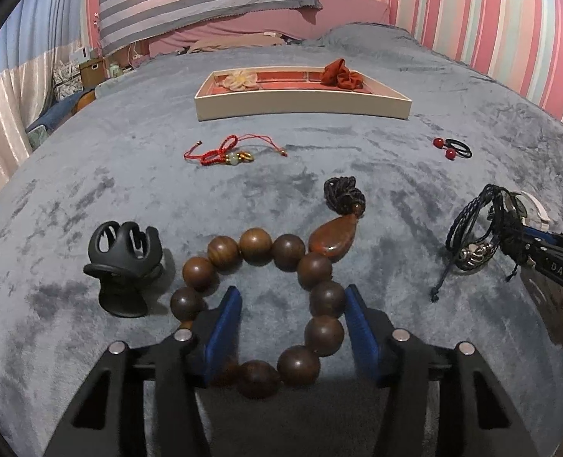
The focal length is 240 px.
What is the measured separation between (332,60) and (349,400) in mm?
1033

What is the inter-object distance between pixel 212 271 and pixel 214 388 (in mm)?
64

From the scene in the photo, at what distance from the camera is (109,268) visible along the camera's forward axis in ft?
0.309

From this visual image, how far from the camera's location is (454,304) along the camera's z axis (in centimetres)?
11.5

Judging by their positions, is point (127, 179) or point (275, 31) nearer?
point (127, 179)

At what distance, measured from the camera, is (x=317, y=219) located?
0.160m

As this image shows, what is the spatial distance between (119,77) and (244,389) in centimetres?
209.8

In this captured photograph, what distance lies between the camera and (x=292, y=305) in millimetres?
121

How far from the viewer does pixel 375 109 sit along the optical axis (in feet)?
1.005

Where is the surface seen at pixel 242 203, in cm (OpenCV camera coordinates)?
(-2.9, -1.9, 17.2)

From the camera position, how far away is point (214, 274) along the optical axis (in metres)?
0.129

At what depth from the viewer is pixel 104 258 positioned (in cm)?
9.7

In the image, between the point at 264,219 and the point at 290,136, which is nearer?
the point at 264,219

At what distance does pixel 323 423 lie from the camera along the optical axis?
7.7cm

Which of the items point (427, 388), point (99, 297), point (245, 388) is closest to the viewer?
point (427, 388)

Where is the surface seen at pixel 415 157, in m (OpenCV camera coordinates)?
(0.150, -0.080, 0.228)

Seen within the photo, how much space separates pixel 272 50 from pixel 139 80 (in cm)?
67.7

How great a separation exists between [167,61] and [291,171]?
1.306 meters

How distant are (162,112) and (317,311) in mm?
393

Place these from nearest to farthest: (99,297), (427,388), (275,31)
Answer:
(427,388), (99,297), (275,31)

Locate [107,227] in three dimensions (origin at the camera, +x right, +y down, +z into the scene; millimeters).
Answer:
(-102, 0, 111)

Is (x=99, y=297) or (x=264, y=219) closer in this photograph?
(x=99, y=297)

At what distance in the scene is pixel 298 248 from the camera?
0.433ft
